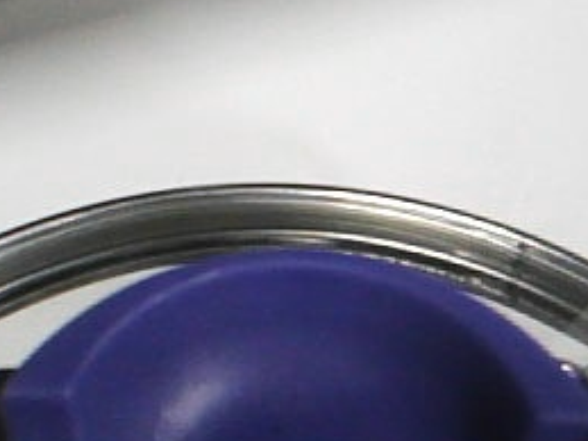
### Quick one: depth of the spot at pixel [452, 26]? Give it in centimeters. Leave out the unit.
44.2

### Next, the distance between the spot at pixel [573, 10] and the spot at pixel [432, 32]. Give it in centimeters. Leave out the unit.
7.4

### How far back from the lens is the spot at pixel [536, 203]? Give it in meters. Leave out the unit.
0.511

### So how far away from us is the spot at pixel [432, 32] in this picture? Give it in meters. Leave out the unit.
0.438

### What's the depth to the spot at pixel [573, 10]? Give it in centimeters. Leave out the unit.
47.1

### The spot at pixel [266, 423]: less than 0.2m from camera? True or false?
true

